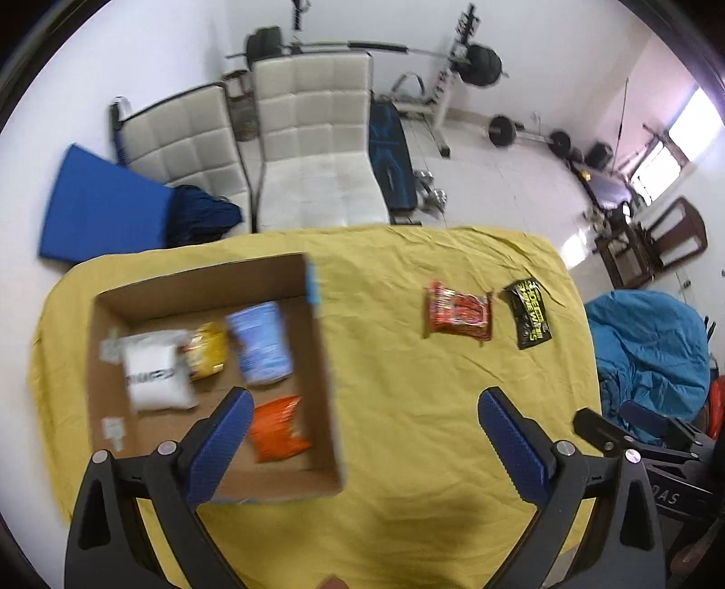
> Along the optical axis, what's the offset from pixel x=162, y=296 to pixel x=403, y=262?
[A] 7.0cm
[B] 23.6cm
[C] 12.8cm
C
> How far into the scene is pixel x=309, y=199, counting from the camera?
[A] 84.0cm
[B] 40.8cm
A
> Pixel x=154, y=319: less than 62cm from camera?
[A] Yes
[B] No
A
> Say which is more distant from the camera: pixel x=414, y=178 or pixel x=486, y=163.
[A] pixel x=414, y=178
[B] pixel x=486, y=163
B
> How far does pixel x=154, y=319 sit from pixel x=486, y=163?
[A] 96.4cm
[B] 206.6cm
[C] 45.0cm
B
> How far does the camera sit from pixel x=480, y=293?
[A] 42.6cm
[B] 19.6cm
A
